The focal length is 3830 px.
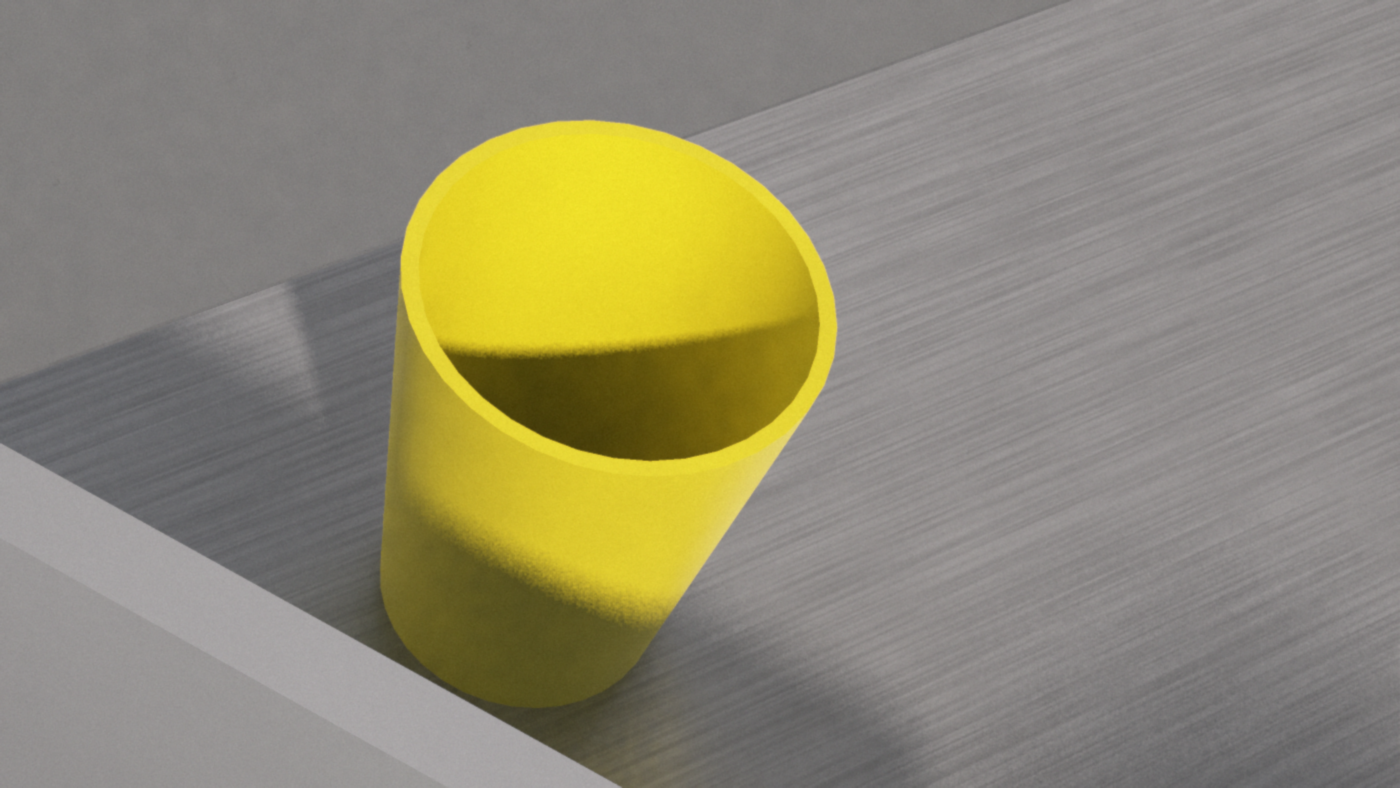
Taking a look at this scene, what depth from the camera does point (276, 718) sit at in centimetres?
49.1

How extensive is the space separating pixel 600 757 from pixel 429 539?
5.9 cm

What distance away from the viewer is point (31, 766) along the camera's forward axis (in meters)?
0.53

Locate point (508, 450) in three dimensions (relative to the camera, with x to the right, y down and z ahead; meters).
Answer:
(-0.031, 0.009, 0.622)

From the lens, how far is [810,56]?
72.49 inches

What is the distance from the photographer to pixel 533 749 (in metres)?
0.49

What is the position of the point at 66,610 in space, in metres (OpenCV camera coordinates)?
(-0.082, 0.028, 0.495)

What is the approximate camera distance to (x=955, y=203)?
0.79m

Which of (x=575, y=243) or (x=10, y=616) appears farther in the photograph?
(x=575, y=243)

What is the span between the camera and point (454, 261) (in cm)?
66.4

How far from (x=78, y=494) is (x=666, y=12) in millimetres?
1355

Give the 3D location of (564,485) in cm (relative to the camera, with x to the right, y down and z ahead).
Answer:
(-2.2, 1.5, 62.4)

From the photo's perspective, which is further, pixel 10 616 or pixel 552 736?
pixel 552 736

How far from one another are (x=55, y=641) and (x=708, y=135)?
0.31 metres

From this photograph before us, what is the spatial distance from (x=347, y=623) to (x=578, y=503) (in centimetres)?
8.6

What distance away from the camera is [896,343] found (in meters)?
0.77

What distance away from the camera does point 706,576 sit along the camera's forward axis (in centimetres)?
72.2

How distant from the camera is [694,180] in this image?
0.67 m

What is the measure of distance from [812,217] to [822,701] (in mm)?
116

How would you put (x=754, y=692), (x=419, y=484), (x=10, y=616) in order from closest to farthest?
(x=10, y=616) < (x=419, y=484) < (x=754, y=692)

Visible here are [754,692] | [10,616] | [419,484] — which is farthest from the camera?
[754,692]

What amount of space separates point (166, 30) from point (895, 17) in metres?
0.36
